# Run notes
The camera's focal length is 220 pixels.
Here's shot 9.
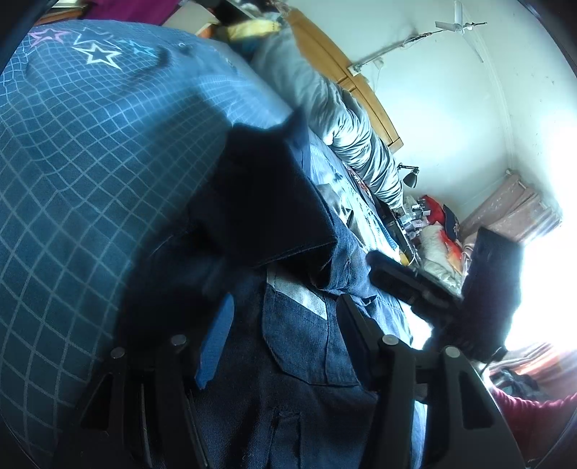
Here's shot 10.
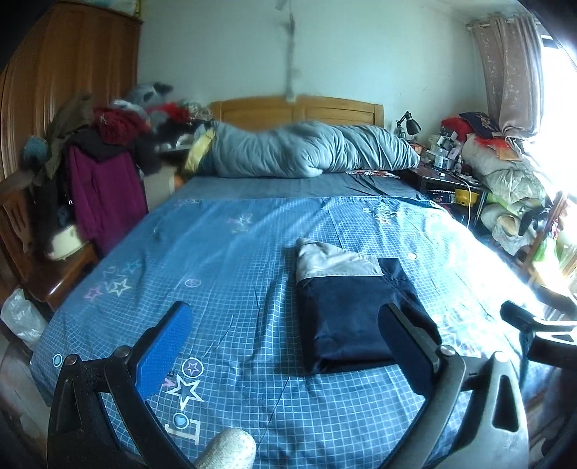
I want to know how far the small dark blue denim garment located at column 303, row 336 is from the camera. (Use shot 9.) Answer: 6 inches
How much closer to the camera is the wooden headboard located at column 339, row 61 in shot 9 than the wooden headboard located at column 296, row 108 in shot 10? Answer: 15 inches
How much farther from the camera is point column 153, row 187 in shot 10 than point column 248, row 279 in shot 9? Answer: 44 inches
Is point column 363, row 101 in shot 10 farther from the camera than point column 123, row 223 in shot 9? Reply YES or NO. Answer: YES
